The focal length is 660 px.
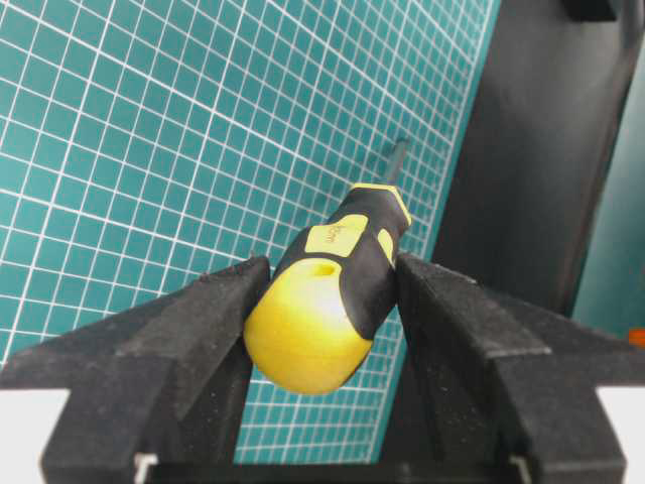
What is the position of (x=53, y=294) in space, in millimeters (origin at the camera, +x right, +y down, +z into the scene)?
(-80, 13, 199)

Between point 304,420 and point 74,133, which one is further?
point 304,420

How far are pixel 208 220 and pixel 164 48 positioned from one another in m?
0.062

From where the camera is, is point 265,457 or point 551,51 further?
point 551,51

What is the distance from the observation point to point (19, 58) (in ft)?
0.581

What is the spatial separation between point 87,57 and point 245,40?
0.063 meters

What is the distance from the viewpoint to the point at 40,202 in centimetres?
18.9

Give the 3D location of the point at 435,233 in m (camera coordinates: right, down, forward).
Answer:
(0.067, -0.010, 0.374)

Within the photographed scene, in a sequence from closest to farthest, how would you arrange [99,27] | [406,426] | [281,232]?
[99,27] → [281,232] → [406,426]

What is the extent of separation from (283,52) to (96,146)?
0.284 ft

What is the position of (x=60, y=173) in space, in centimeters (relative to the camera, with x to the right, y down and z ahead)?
(-7.6, -2.3, 19.2)

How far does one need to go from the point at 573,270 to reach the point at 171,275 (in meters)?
0.428

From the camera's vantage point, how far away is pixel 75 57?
18.8cm

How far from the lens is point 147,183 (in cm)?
21.6

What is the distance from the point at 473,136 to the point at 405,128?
7.3cm

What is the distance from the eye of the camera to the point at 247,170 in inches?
9.82

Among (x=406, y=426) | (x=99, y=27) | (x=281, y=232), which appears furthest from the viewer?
(x=406, y=426)

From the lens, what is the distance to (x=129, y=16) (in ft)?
0.651

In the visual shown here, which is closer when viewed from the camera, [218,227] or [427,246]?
[218,227]

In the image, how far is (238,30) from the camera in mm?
231

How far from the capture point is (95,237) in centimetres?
20.5

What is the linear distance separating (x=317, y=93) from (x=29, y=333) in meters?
0.145

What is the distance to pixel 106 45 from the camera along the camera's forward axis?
0.195m
